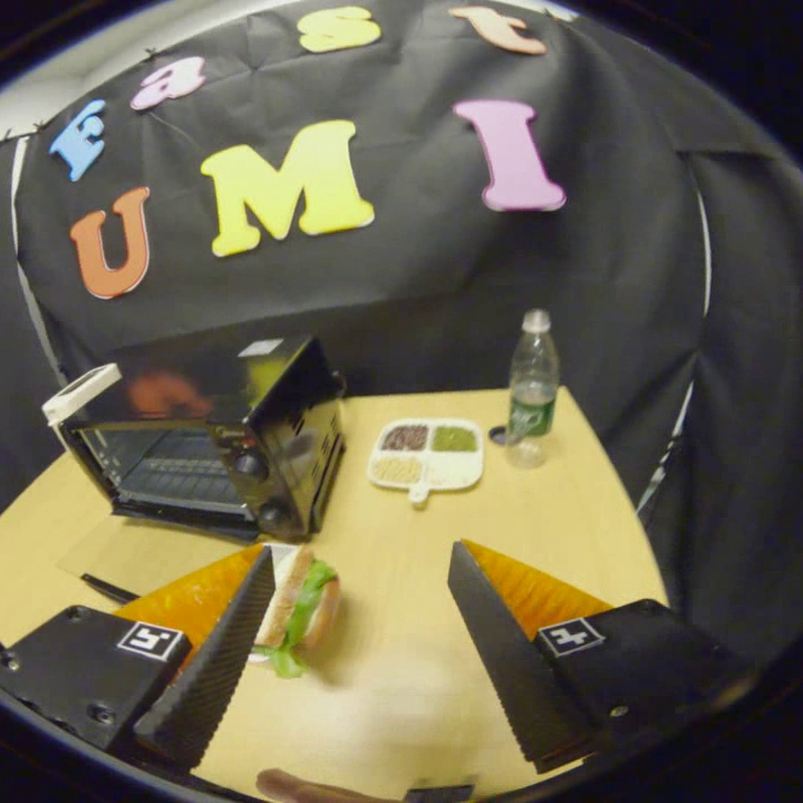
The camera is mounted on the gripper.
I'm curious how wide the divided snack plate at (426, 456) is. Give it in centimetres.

15.9 centimetres

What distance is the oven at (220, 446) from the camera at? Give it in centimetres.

32.4 centimetres

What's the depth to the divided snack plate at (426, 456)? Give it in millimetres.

492 millimetres

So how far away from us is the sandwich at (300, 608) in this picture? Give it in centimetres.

21.8 centimetres

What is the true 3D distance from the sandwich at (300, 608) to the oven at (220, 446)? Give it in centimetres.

18.3 centimetres

